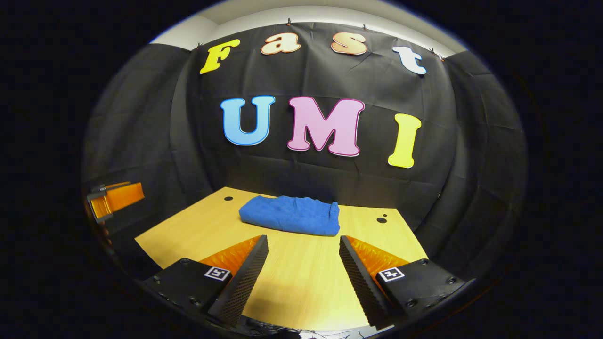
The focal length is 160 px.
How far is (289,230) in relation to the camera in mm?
553

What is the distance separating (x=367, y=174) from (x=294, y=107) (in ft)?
1.717

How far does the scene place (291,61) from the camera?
57.5cm

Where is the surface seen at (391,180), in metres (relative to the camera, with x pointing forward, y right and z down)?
(0.695, 0.468, 0.039)

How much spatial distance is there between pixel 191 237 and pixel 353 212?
758mm

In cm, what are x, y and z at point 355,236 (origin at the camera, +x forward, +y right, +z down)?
(53.6, 21.5, 28.7)

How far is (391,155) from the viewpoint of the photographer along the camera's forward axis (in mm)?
646

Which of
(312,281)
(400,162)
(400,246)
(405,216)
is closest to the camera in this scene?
(312,281)

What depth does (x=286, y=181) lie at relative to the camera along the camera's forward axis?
82.7cm

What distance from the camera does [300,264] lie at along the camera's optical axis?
0.386 metres

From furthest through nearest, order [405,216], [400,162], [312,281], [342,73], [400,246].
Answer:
[405,216]
[400,162]
[342,73]
[400,246]
[312,281]

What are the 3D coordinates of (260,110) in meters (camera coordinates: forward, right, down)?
(0.688, -0.214, -0.362)

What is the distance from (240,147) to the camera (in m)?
0.793

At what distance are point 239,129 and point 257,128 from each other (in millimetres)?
113

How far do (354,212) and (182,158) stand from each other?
1.147 meters

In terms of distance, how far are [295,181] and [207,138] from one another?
2.035ft

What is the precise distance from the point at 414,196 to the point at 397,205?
0.123 meters

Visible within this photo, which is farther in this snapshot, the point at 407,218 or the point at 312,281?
the point at 407,218

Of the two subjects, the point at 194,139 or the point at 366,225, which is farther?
the point at 194,139

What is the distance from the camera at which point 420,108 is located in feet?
1.743

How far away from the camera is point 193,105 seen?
25.74 inches

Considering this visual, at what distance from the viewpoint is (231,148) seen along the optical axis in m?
0.803

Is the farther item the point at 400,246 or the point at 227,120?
the point at 227,120
